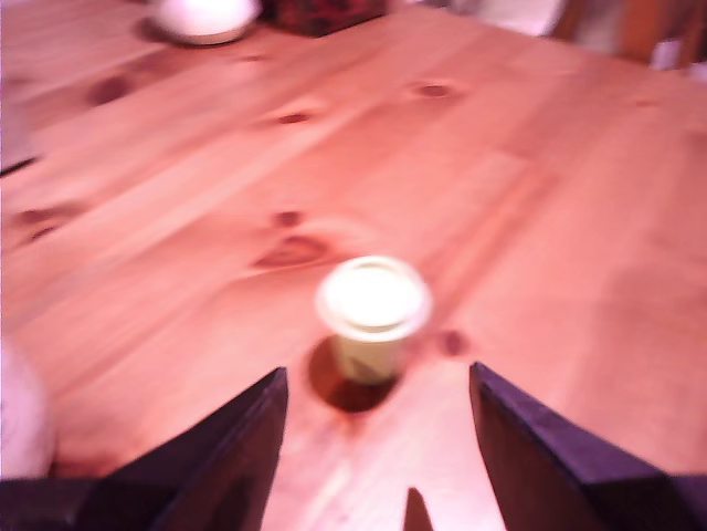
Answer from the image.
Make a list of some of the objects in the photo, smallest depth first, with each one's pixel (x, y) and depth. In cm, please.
white round object: [28, 431]; 14.7 cm
white cup: [371, 304]; 16.9 cm
white round object: [372, 298]; 17.2 cm

